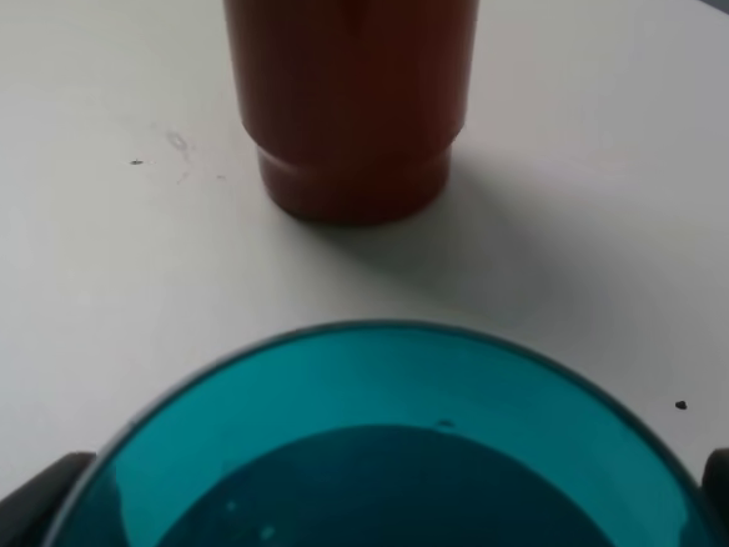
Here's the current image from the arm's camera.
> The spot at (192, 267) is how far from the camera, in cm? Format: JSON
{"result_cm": 24.4}
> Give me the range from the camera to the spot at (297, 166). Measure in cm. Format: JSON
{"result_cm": 24.0}
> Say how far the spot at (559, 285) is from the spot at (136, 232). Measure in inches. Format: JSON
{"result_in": 5.5}
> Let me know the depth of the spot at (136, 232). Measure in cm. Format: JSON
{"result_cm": 25.5}
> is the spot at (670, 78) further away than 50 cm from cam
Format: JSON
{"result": false}
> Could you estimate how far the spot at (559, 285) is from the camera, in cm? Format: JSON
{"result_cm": 24.1}
